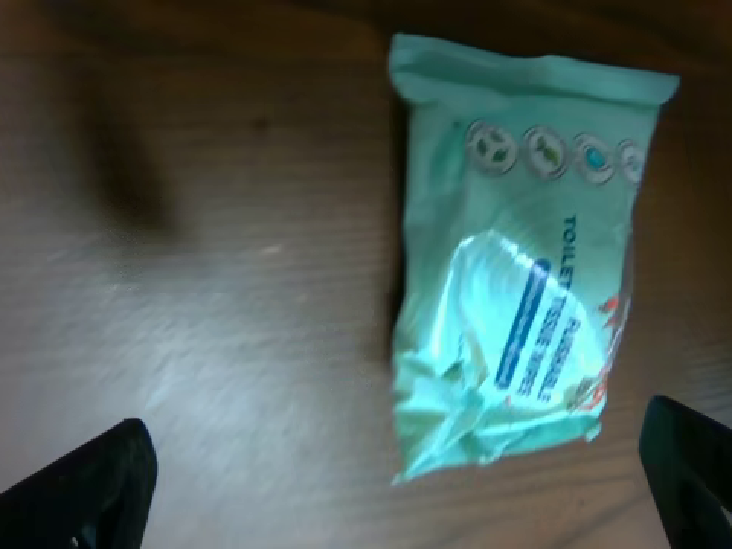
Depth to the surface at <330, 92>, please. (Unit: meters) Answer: roughly 0.137 meters
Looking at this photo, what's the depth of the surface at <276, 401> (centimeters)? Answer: roughly 16.3 centimeters
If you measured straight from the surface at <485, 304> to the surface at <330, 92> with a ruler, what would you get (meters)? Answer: roughly 0.072 meters
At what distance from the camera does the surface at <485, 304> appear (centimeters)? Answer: roughly 13.1 centimeters
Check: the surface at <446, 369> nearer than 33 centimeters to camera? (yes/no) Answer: yes
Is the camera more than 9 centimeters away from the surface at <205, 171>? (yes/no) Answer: yes
